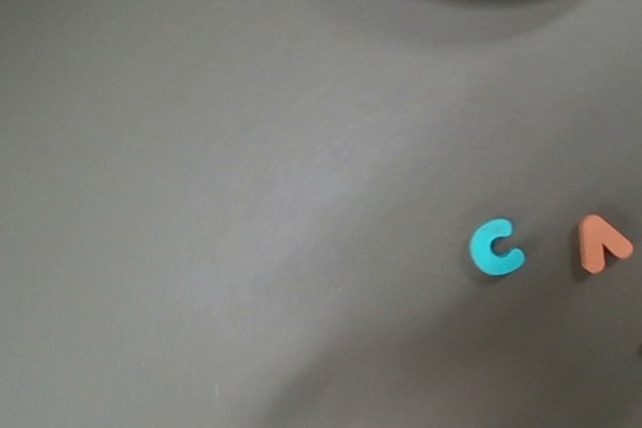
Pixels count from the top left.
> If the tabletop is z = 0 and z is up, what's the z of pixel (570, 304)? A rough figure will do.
approx. 0 centimeters
